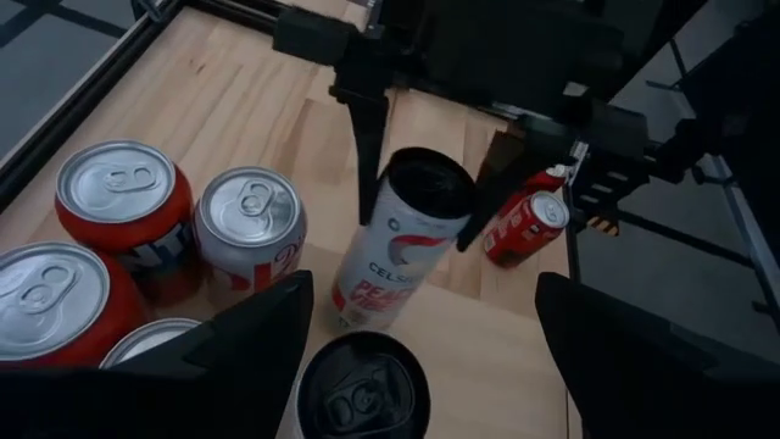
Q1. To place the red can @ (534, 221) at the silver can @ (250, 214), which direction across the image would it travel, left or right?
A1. Left

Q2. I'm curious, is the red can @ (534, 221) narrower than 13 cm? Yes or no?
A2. Yes

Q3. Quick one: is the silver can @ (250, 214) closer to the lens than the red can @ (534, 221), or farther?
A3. Closer

